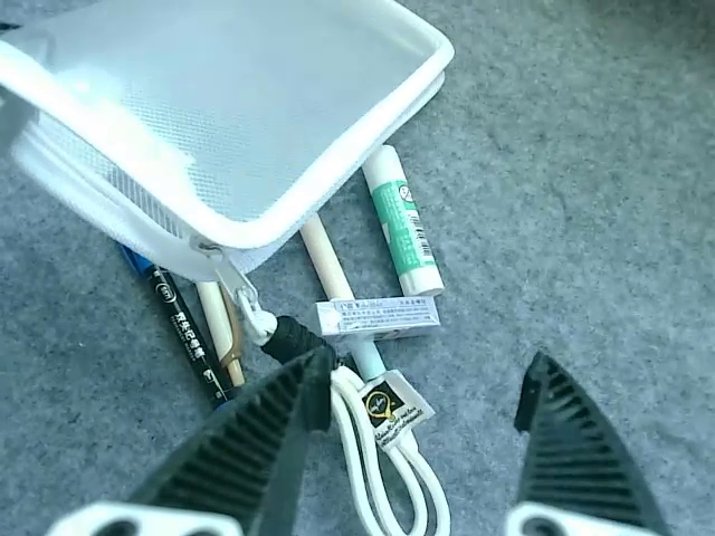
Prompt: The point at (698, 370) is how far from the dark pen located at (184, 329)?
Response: Approximately 254 millimeters

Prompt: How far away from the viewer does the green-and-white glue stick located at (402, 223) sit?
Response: Approximately 248 millimeters

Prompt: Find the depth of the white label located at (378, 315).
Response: Approximately 228 millimeters

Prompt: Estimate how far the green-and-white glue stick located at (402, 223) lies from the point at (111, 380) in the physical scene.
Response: Approximately 154 millimeters

